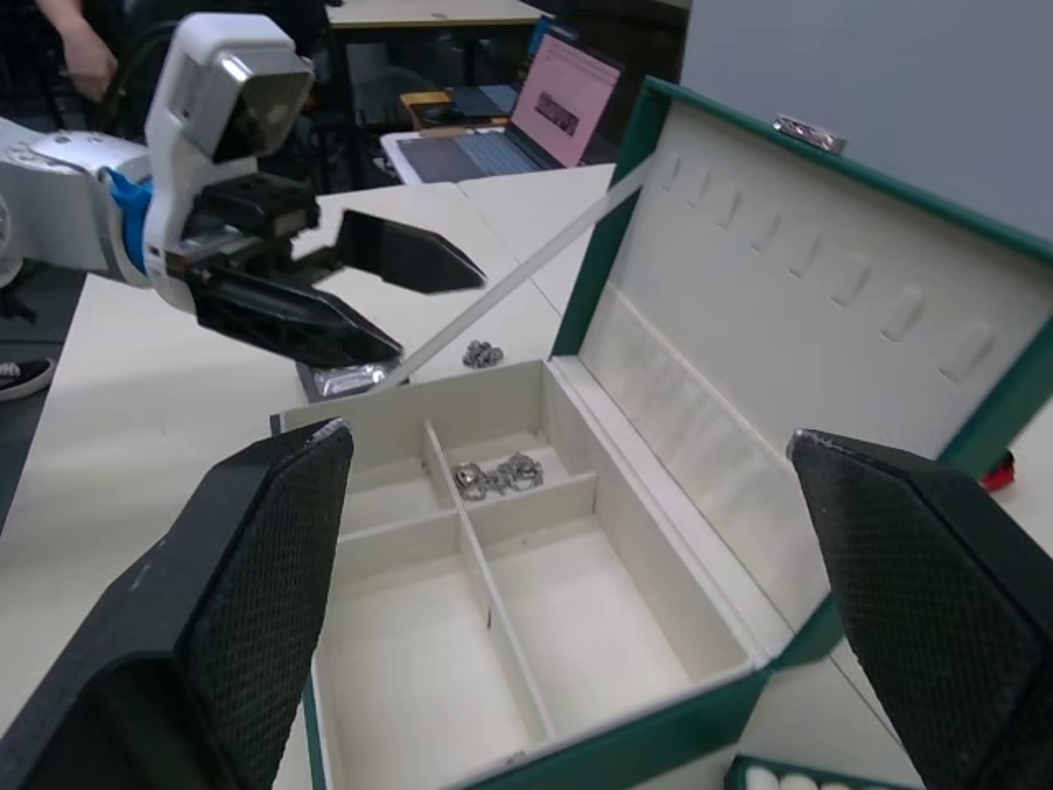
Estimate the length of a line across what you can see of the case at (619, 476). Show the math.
Actual size ≈ 26.9 cm
Edge pixels: (312, 756), (928, 196)
Apparent size = √((928 - 312)² + (756 - 196)²) = 832 px
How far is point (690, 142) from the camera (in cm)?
31.0
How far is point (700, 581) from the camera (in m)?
0.275
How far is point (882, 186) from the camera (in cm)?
21.2
